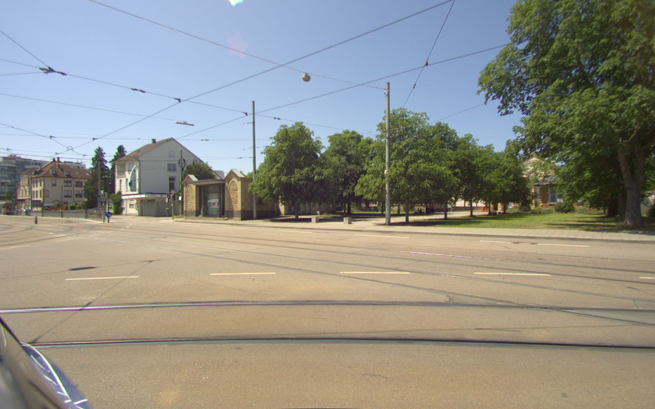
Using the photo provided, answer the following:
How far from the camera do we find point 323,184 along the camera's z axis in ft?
107

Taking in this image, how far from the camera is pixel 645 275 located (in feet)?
24.7

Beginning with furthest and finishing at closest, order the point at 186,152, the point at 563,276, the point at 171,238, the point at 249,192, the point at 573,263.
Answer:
the point at 186,152 → the point at 249,192 → the point at 171,238 → the point at 573,263 → the point at 563,276

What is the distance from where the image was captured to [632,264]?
8782 millimetres

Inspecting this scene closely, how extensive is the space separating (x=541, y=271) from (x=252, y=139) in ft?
104

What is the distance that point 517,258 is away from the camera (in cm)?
1006

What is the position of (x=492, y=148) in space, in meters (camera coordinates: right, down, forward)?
(23.08, -7.30, 46.15)

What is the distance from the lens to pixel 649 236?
49.1 feet

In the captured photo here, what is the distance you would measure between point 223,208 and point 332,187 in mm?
15326

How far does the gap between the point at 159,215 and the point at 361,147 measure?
34.6m

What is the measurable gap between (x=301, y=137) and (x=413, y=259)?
2447 cm

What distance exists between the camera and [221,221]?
1490 inches

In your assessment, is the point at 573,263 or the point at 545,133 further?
the point at 545,133

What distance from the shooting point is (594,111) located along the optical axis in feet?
46.9

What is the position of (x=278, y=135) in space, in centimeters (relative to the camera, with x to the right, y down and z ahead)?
(-417, -623, 3216)

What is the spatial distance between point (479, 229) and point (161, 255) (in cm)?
1817

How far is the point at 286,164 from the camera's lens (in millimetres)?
31969

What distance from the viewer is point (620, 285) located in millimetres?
6491

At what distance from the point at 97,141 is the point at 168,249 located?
33.0 feet

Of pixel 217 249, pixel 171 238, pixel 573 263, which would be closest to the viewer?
pixel 573 263

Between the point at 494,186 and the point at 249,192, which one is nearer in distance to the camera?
the point at 249,192

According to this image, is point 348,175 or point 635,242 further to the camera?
point 348,175

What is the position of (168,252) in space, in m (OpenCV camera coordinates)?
(-5.65, 1.75, 12.49)
